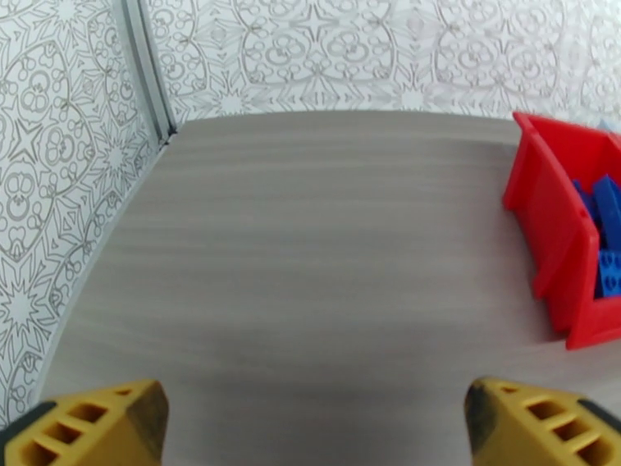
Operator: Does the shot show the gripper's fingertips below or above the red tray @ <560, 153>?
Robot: Below
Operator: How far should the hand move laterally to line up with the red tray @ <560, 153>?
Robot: Right 22.0 cm
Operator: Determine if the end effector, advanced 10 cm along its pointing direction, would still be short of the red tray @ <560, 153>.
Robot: Yes
